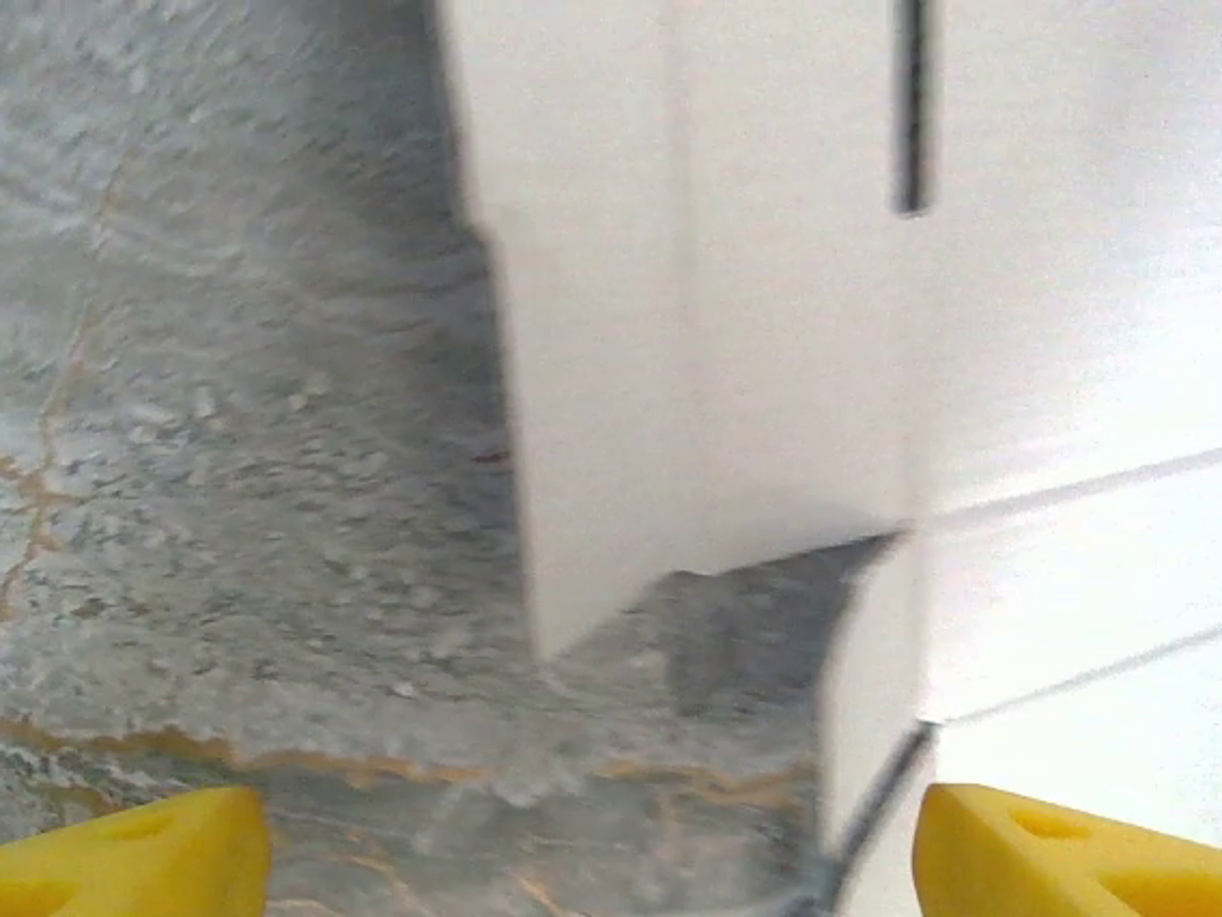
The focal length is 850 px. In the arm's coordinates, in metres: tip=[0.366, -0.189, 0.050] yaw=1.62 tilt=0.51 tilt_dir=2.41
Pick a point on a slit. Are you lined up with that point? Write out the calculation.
Slit: at (913, 108)
Going straight down, the gripper lands at: (501, 734)
Offset right in the image ≈ 0.070 m
Offset up in the image ≈ 0.098 m
Image right, in the arm's axes = (cos(yaw), sin(yaw)) = (cos(1.62), sin(1.62)) = (-0.049, 0.999)
Image up, in the arm's axes = (-sin(yaw), cos(yaw)) = (-0.999, -0.049)
Move = offset right × image right + offset up × image up = 0.070 × (-0.049, 0.999) + 0.098 × (-0.999, -0.049) = (-0.101, 0.065) m
Goal = tip + move = (0.366, -0.189) + (-0.101, 0.065) = (0.265, -0.124) m
Length of the move = √((-0.101)² + 0.065²) = 0.120 m
Lined up (within 0.02 m)? 0.120 ≥ 0.02, so no
